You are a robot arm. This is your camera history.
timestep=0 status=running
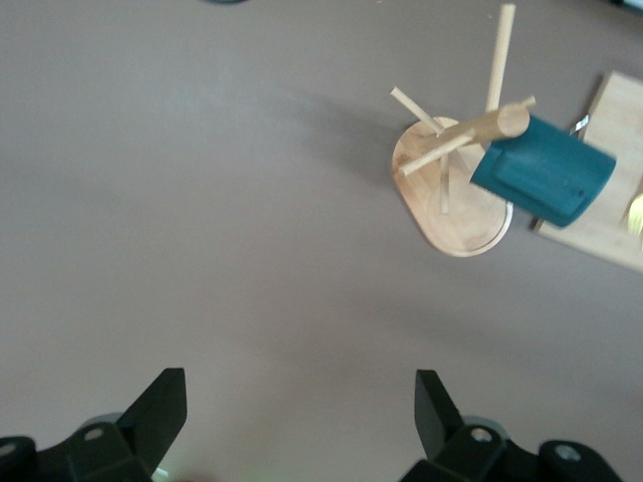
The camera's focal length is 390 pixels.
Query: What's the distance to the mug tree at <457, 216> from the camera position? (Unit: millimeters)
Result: The mug tree at <457, 216> appears at a camera distance of 581 mm.
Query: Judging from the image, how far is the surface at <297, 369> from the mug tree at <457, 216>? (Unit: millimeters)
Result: Straight-line distance, the surface at <297, 369> to the mug tree at <457, 216>: 352 mm.
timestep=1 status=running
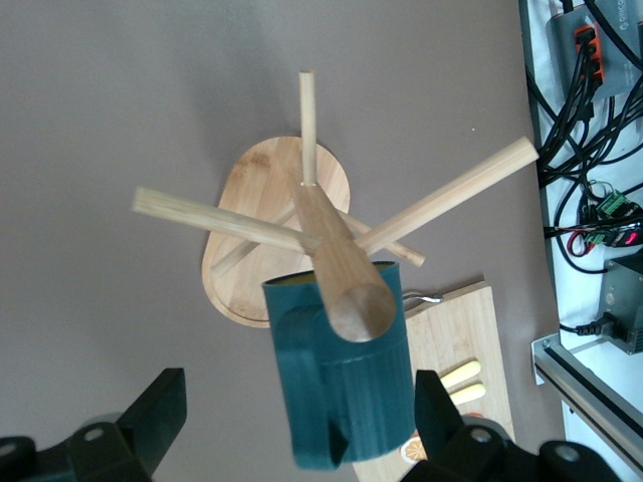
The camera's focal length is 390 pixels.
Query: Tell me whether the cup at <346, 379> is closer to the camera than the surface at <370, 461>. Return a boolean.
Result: True
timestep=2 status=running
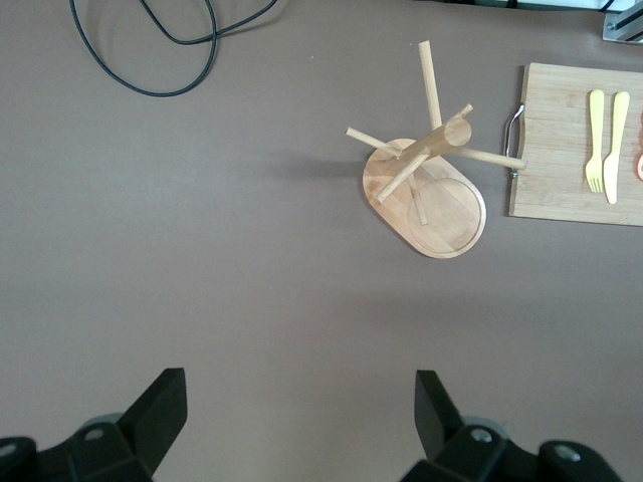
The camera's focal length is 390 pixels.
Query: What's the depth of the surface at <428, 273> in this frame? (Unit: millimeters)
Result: From the lens, the surface at <428, 273> is about 635 mm away.
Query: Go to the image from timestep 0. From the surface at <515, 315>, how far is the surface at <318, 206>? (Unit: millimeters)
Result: Measured in 3D, the distance from the surface at <515, 315> to the surface at <318, 206> is 356 mm.
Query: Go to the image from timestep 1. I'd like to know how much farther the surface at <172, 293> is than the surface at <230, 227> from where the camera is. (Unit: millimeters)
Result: From the camera, the surface at <172, 293> is more distant than the surface at <230, 227> by 275 mm.
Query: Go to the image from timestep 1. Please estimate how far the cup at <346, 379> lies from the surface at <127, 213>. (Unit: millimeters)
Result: The distance from the cup at <346, 379> to the surface at <127, 213> is 324 mm.
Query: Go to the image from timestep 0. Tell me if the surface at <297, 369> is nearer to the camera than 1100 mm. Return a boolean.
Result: True
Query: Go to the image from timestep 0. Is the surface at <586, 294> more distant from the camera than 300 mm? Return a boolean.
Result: True
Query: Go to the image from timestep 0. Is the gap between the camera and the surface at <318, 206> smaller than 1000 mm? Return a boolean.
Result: True
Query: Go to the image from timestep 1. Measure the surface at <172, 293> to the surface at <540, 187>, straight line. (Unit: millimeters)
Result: The distance from the surface at <172, 293> to the surface at <540, 187> is 440 mm.
